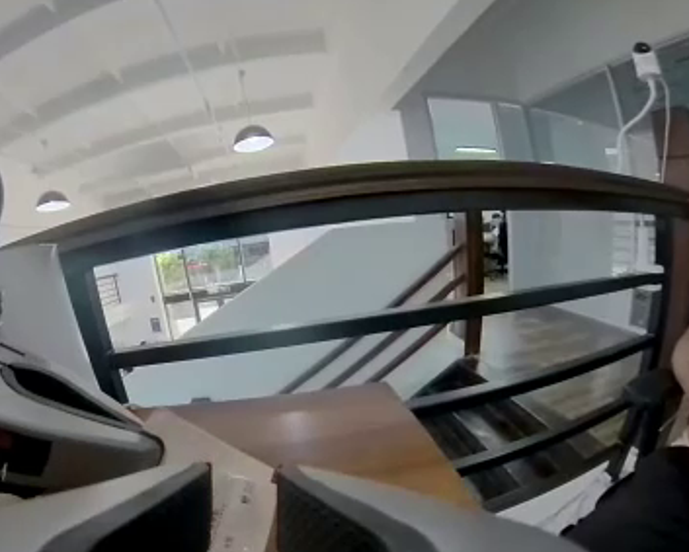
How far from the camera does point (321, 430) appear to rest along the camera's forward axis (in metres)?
0.282

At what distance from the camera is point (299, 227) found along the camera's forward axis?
0.419 m

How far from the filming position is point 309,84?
4.663 m

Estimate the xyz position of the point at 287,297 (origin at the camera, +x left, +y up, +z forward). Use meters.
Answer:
(0.375, -0.141, 1.969)

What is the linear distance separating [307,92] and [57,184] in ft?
16.405

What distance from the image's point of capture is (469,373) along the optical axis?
2038 millimetres

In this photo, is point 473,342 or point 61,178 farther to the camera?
point 61,178

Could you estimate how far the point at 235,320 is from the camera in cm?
190.7

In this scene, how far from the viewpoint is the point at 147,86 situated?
3279 millimetres

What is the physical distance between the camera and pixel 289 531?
0.075m

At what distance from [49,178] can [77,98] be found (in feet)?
6.680

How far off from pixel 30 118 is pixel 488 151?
20.799ft

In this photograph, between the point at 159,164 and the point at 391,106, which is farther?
the point at 159,164

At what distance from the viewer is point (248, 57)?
3.543 m

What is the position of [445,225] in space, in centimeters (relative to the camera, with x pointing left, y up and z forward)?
(-74.8, 37.4, 225.0)

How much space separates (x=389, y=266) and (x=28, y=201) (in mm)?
5905

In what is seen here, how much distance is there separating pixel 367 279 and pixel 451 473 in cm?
186.3

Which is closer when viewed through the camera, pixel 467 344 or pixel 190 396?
pixel 190 396

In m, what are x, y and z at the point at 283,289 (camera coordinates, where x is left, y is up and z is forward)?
(0.400, -0.087, 1.961)

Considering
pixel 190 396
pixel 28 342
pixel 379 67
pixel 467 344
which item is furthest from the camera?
pixel 379 67

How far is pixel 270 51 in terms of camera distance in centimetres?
354.7

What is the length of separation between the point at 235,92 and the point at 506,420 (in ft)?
17.567

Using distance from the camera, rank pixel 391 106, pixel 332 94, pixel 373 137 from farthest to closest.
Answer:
1. pixel 332 94
2. pixel 373 137
3. pixel 391 106
